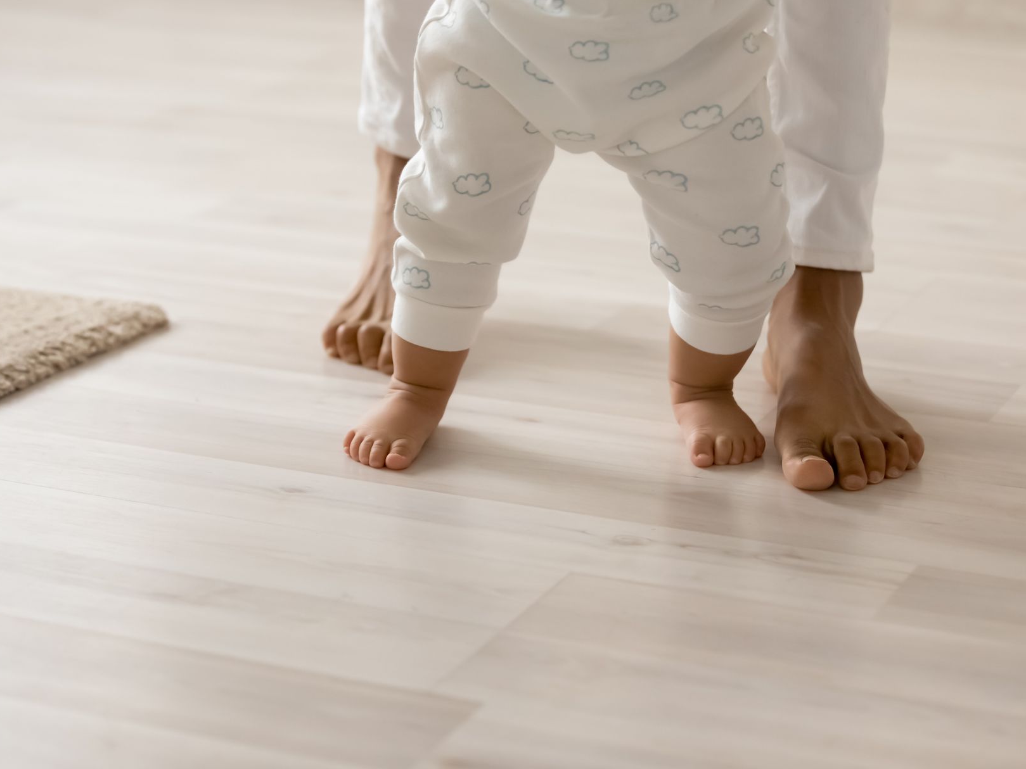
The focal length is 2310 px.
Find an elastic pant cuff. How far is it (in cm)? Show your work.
Position in the image: (716, 332)
Endpoints: (671, 324), (758, 339)
Apparent span = √((758 - 671)² + (339 - 324)²) = 88 px
True span ≈ 7.0 cm
Depth = focal length · true span / apparent span = 2310 · 7.0 / 88 = 183.8 cm
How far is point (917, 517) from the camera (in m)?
1.713
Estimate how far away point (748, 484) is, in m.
1.767
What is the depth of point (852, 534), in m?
1.686
